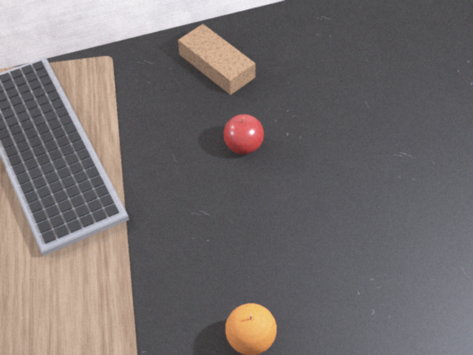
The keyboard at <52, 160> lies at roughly 1.17 metres from the camera.
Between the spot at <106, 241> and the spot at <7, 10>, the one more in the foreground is the spot at <106, 241>.
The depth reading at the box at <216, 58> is 1.26 metres.
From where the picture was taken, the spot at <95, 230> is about 1.10 metres away.
